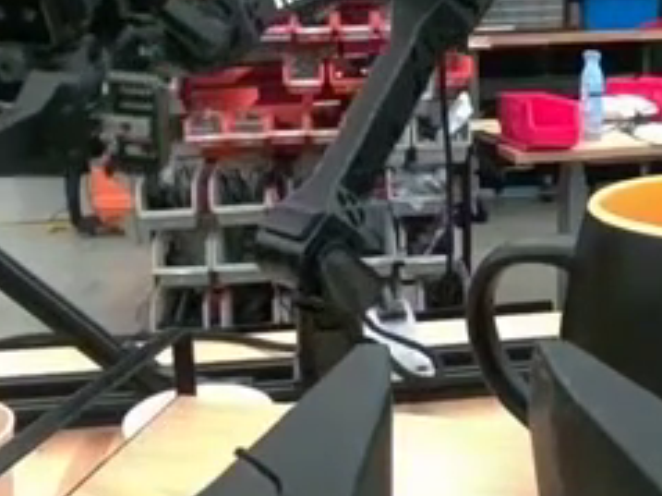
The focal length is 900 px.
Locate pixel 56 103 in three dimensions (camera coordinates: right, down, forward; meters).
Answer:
(-0.149, -0.079, 0.492)

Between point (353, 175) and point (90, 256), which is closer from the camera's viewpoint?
point (353, 175)

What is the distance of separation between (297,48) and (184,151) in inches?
15.46

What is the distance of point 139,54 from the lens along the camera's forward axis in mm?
601

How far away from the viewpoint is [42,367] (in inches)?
32.70

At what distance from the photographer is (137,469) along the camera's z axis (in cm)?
35.2

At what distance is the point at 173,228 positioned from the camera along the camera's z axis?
2.319m

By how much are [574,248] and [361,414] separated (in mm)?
205

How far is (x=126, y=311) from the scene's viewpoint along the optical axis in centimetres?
340.1

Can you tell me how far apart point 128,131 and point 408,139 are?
176.9 cm

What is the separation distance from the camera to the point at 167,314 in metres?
2.411

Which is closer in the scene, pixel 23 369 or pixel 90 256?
pixel 23 369

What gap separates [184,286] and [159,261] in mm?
94

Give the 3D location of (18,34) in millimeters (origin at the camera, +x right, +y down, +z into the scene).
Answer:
(-180, -123, 522)

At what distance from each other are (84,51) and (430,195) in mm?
1811

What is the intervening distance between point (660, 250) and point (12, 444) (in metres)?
0.216

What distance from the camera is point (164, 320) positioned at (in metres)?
2.414

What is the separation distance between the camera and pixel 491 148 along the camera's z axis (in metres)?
2.474

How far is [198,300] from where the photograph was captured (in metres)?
2.392

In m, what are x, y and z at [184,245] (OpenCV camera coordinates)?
(-0.381, -0.009, 2.367)
